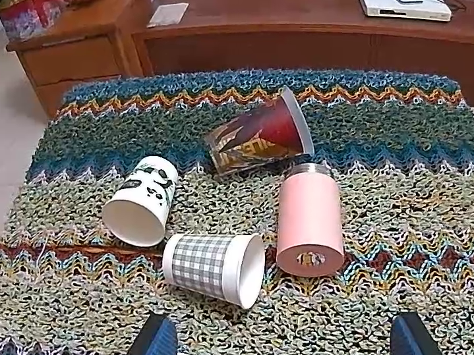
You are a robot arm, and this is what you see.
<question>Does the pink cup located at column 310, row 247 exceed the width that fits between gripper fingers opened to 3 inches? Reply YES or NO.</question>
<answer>NO</answer>
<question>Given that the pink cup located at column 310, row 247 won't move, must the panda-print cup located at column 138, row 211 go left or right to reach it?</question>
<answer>right</answer>
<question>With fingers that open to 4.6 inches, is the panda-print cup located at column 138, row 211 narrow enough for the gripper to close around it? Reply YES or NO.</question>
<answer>YES</answer>
